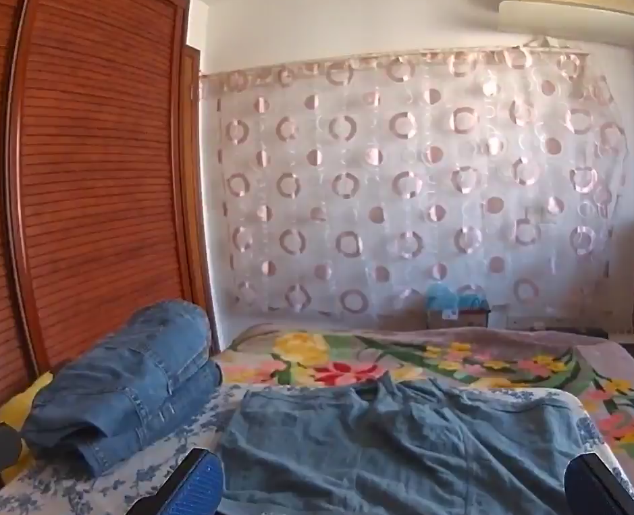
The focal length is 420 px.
Compute the depth of the spot at [170, 408] in camera coordinates. Answer: ~0.48 meters
How far is the spot at [599, 62] from me, looking through this camera? Answer: ~1.71 meters
Quick one: the spot at [622, 335] or the spot at [262, 9], which is farther out from the camera? Answer: the spot at [262, 9]
How much further from the camera does the spot at [443, 190] appear to be than the spot at [244, 370]? Answer: ~0.79 meters
How much distance separates the camera from the spot at [198, 383]? Answer: ~0.54 meters
